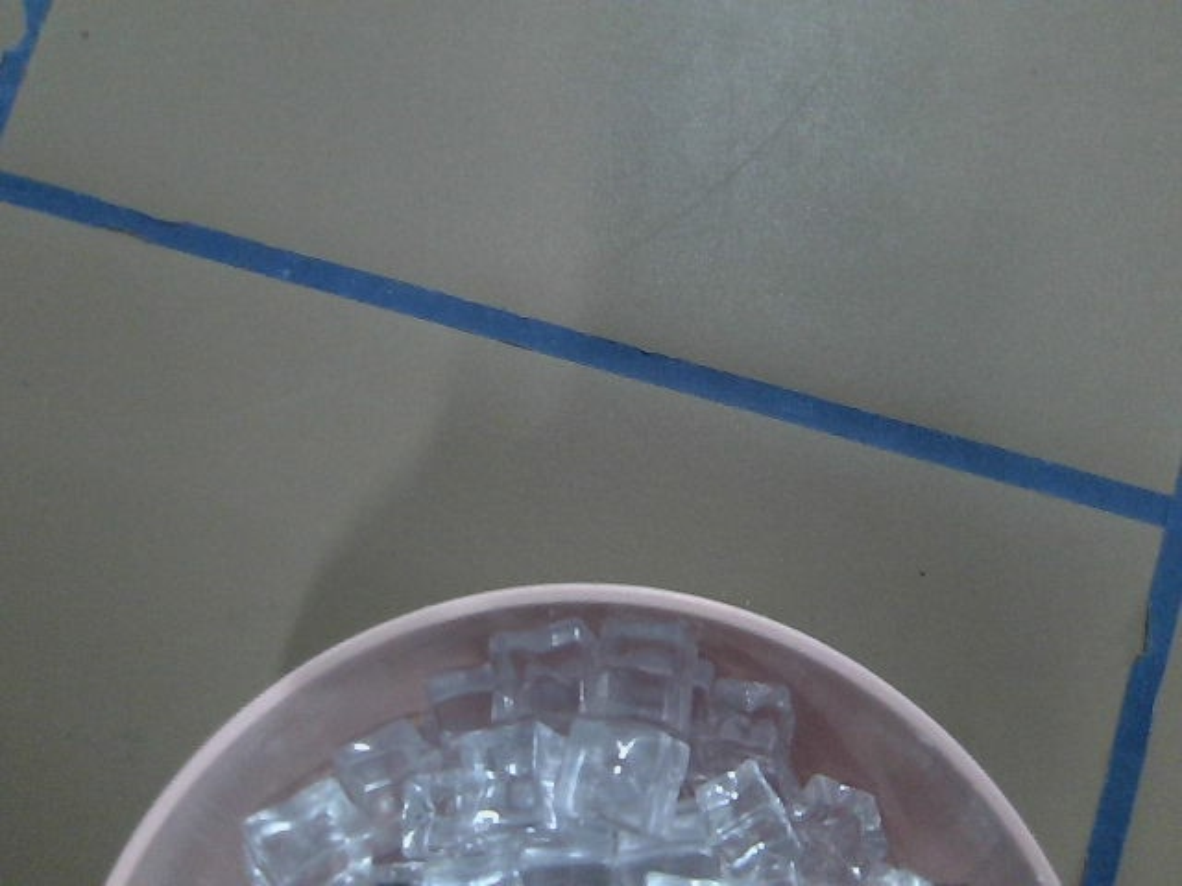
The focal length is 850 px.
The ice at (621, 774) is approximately 2.7 cm in width.
